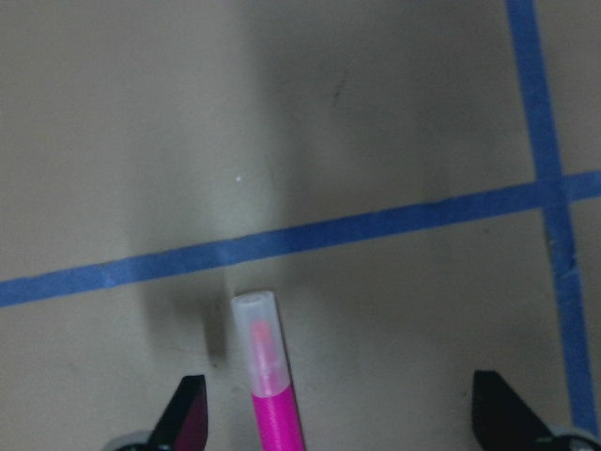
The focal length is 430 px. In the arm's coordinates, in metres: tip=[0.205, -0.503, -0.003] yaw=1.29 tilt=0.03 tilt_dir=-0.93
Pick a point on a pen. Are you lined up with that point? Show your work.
Pen: pixel (270, 375)
Going straight down, the gripper lands at: (335, 371)
Offset right in the picture: about -0.024 m
Offset up in the picture: about 0.000 m
Picture right, in the arm's axes = (cos(yaw), sin(yaw)) = (cos(1.29), sin(1.29)) = (0.277, 0.961)
Picture up, in the arm's axes = (-sin(yaw), cos(yaw)) = (-0.961, 0.277)
Move = offset right * picture right + offset up * picture up = -0.024 * (0.277, 0.961) + 0.000 * (-0.961, 0.277) = (-0.007, -0.023) m
Target = tip + move = (0.205, -0.503) + (-0.007, -0.023) = (0.198, -0.526) m
Distance to move = sqrt((-0.007)^2 + (-0.023)^2) = 0.024 m
Lined up (within 0.02 m)? 0.024 >= 0.02, so no
